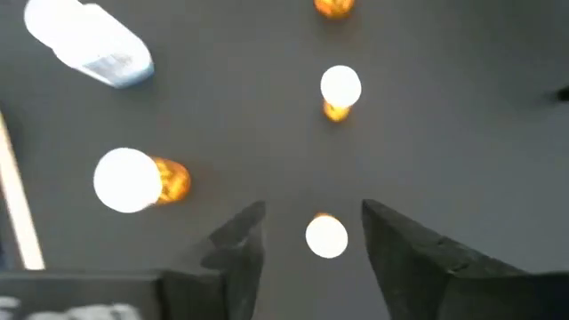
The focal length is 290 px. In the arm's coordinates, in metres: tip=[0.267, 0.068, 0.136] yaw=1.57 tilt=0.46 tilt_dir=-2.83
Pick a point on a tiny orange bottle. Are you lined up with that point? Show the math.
Tiny orange bottle: at (326, 235)
Going straight down, the gripper lands at: (322, 193)
Error right in the image ≈ 0.004 m
Error up in the image ≈ -0.026 m
Image right, in the arm's axes = (cos(yaw), sin(yaw)) = (cos(1.57), sin(1.57)) = (0.001, 1.000)
Image up, in the arm's axes = (-sin(yaw), cos(yaw)) = (-1.000, 0.001)
Move = error right · image right + error up · image up = 0.004 · (0.001, 1.000) + (-0.026) · (-1.000, 0.001) = (0.026, 0.004) m
New position = tip + move = (0.267, 0.068) + (0.026, 0.004) = (0.293, 0.072) m
Length of the move = √(0.026² + 0.004²) = 0.026 m
Lined up (within 0.02 m)? 0.026 ≥ 0.02, so no
